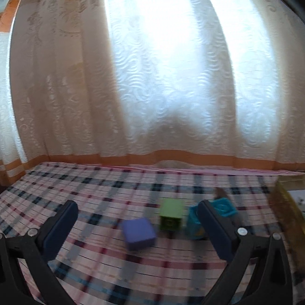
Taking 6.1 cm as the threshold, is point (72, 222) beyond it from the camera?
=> Yes.
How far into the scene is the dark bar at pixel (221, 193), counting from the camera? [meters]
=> 0.228 m.
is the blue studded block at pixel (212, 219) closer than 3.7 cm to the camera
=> No.
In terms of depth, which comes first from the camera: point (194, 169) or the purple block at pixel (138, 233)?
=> The purple block at pixel (138, 233).
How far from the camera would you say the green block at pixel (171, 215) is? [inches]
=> 7.0 in.
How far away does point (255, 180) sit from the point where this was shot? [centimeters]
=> 27.6 cm.
